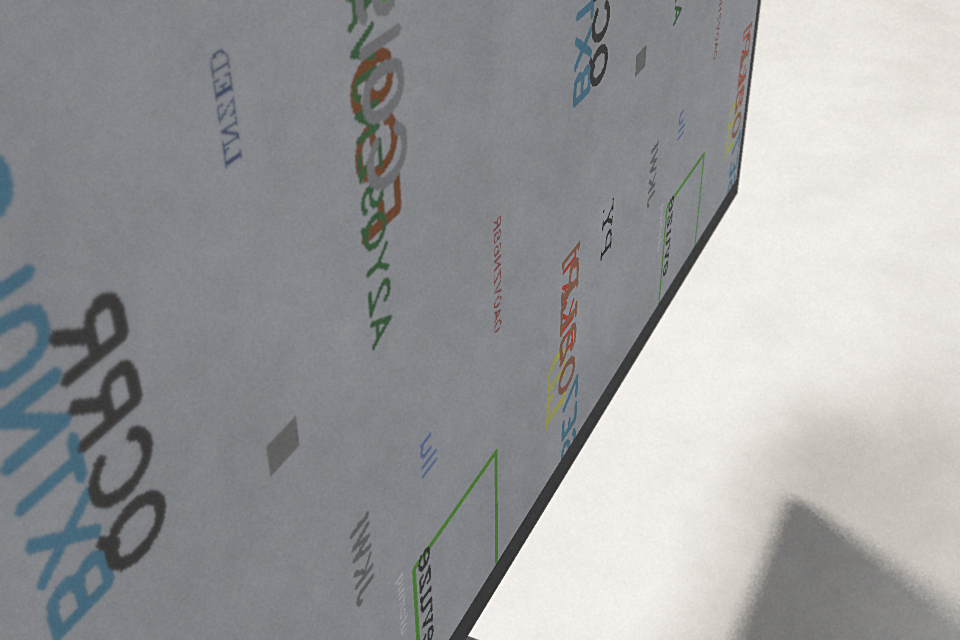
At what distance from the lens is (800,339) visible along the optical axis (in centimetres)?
65.3

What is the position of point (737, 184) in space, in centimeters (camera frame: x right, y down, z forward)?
(11.0, -5.8, 51.0)

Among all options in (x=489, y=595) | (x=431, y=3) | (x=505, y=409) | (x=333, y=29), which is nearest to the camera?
(x=333, y=29)

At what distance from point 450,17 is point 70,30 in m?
0.098

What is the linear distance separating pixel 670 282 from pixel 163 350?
294 millimetres

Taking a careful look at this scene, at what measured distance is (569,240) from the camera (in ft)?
1.028

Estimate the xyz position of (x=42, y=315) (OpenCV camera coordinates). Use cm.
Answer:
(-5.1, -0.1, 13.9)

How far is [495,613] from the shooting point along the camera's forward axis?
0.493m

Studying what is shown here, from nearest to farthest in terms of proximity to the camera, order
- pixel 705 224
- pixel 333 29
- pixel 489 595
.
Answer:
1. pixel 333 29
2. pixel 489 595
3. pixel 705 224

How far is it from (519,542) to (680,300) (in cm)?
37.2

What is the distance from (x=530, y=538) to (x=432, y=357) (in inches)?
11.68

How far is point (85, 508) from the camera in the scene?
0.154 meters

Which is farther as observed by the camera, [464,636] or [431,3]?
[464,636]

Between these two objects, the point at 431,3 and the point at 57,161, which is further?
the point at 431,3

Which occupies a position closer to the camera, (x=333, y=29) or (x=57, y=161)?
(x=57, y=161)

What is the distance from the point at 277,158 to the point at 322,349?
3.9cm

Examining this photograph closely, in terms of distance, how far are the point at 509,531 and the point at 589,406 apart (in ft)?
0.200

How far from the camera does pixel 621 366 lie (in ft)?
1.304

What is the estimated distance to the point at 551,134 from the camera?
0.282 m

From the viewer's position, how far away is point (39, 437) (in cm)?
14.3

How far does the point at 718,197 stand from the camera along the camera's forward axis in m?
0.477

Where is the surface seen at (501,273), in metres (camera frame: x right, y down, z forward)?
(0.005, -0.011, 0.273)

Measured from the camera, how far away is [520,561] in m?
0.517
